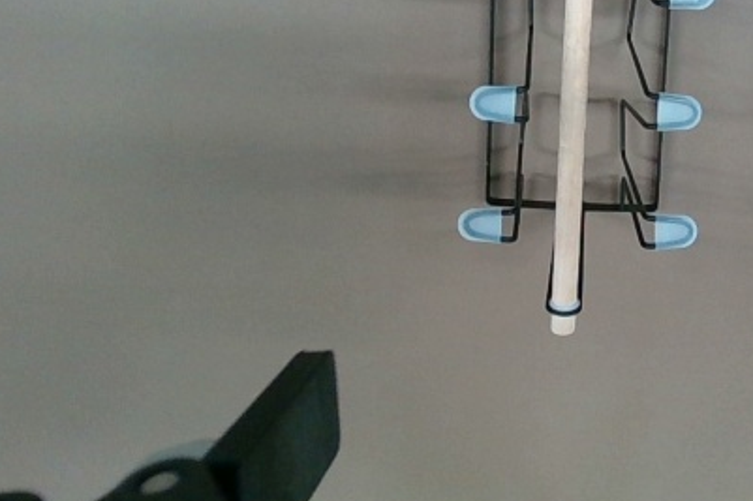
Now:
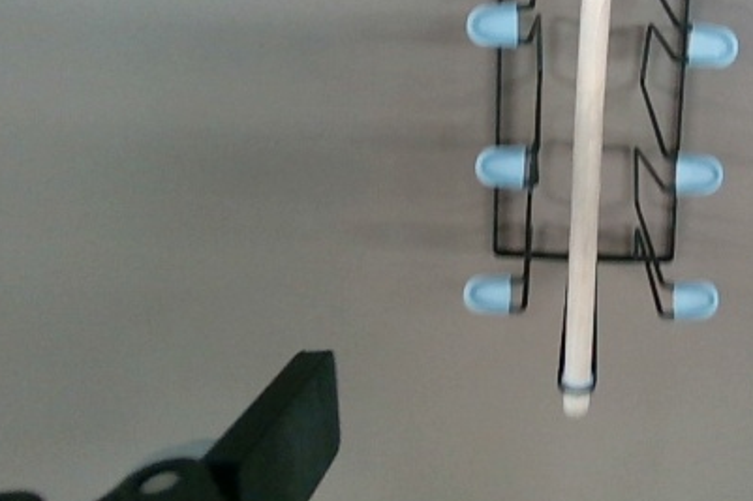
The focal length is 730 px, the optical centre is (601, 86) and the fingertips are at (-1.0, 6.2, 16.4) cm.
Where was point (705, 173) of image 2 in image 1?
[685, 111]
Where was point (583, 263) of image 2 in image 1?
[569, 191]
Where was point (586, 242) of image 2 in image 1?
[573, 169]
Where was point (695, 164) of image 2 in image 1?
[676, 103]
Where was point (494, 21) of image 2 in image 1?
out of view
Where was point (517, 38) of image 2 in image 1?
out of view
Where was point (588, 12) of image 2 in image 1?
out of view
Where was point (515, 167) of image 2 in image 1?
[506, 104]
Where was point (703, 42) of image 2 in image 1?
out of view
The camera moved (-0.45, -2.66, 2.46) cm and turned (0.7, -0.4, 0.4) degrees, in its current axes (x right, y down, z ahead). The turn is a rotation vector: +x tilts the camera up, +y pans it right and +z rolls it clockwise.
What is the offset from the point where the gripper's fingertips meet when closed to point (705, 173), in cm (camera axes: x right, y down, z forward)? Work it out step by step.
Match in image 1: (685, 111)
Lens distortion: small
With the camera's turn undone = (685, 111) rotated by (-0.7, 0.4, -0.4) degrees = (690, 119)
Disparity in y = 119 - 173 = -54 px
Pixels from centre = 119 - 86 = 33 px
Depth = (focal length * move down - pixels from centre * move ahead) / disparity = (730 * (-2.66) - 33 * 2.46) / (-54) = (-1941.8 - 81.18) / (-54) = -2022.98 / (-54) = 37.5 cm
Right of the camera = (x - centre x) * depth / focal length = (705 - 601) * 37.5 / 730 = 5.3 cm
Down from the camera = (y - centre y) * depth / focal length = (173 - 86) * 37.5 / 730 = 4.5 cm
From the fingertips = (right, down, depth) - fingertips = (5.3, 4.5, 37.5) - (-1.0, 6.2, 16.4) = (6.3, -1.7, 21.1) cm
Between the fingers? no
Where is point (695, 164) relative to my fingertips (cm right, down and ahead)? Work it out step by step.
Match in image 1: (676, 103)
Lens distortion: small
With the camera's turn undone = (676, 103) rotated by (-0.7, 0.4, -0.4) degrees = (681, 111)
Disparity in y = 111 - 164 = -53 px
Pixels from centre = 111 - 86 = 25 px
Depth = (focal length * move down - pixels from centre * move ahead) / disparity = (730 * (-2.66) - 25 * 2.46) / (-53) = (-1941.8 - 61.5) / (-53) = -2003.3 / (-53) = 37.8 cm
Right of the camera = (x - centre x) * depth / focal length = (695 - 601) * 37.8 / 730 = 4.9 cm
Down from the camera = (y - centre y) * depth / focal length = (164 - 86) * 37.8 / 730 = 4.0 cm
From the fingertips = (right, down, depth) - fingertips = (4.9, 4.0, 37.8) - (-1.0, 6.2, 16.4) = (5.9, -2.2, 21.4) cm
Between the fingers? no
